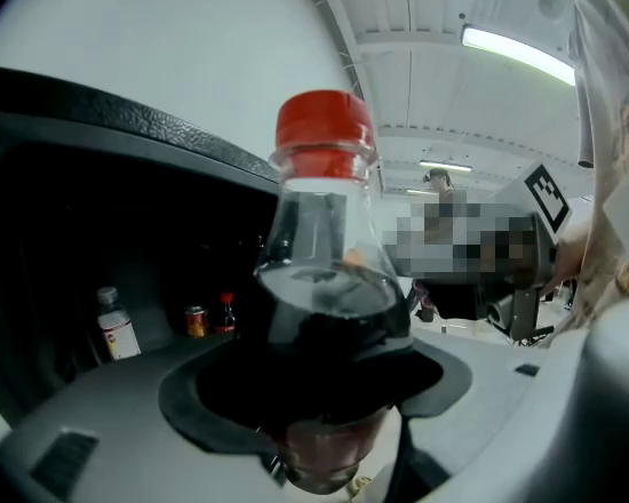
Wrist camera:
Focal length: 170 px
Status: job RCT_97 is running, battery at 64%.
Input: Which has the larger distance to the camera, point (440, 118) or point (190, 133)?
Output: Point (440, 118).
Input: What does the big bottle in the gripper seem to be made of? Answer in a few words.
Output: Clear plastic
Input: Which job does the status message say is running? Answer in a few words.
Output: RCT_97
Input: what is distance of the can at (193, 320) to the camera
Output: 0.34 m.
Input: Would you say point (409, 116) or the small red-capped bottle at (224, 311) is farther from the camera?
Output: Point (409, 116).
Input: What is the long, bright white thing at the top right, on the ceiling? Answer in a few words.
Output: A ceiling light
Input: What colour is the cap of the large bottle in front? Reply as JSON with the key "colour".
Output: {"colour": "red"}
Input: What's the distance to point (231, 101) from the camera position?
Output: 0.49 m.
